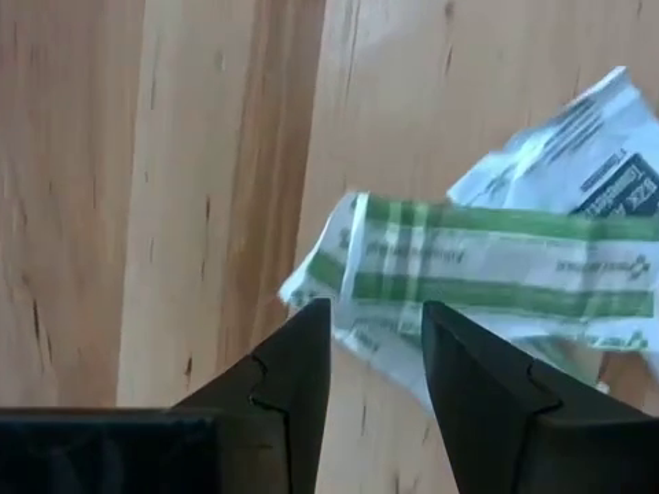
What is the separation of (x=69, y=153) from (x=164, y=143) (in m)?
0.025

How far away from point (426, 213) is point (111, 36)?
0.091 metres

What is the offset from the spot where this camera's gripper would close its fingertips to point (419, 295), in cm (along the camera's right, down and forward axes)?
(1.1, -0.7, 0.5)

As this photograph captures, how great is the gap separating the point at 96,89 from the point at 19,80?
0.019 metres

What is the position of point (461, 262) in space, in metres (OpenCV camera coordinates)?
(0.034, 0.004, 0.113)

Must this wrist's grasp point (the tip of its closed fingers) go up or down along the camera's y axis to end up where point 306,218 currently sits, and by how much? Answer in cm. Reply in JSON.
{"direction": "up", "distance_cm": 2.7}

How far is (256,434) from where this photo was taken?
1.74 inches

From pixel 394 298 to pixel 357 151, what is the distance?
0.039m

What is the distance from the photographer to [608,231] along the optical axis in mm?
112

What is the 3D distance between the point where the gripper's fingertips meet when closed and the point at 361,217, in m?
0.028

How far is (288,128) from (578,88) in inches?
2.97

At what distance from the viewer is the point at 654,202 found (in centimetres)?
11.3

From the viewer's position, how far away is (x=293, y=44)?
11.2 cm

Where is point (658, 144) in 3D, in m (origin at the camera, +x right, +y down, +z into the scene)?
(0.085, -0.026, 0.112)

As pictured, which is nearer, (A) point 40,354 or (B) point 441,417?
(B) point 441,417

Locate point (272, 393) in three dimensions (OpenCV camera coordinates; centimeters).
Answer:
(-0.8, 2.1, 6.3)

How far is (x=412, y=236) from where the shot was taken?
0.371 feet

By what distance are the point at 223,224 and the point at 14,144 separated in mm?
57

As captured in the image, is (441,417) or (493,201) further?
(493,201)

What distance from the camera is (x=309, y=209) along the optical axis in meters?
0.117

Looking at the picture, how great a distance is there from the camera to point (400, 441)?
4.91 inches

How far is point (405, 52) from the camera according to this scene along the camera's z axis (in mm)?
112

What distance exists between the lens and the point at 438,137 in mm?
115

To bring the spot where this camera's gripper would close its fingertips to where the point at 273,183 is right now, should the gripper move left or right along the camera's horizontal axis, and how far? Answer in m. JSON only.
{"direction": "left", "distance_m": 0.026}

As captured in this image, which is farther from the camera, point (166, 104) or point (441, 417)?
point (166, 104)
